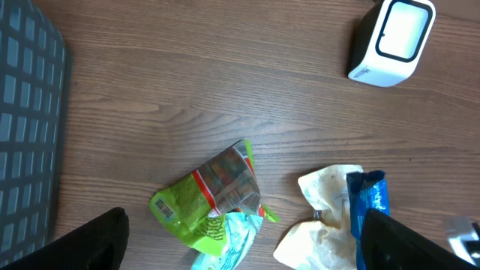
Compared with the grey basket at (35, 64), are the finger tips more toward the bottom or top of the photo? Bottom
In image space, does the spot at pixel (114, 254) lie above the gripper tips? No
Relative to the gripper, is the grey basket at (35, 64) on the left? Yes
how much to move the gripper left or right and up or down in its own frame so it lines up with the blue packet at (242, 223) 0.2 cm right, then 18.9 cm down
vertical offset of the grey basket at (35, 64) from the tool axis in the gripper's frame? 2.5 cm up
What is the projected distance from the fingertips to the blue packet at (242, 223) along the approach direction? 18.2 cm
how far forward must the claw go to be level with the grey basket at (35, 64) 21.0 cm
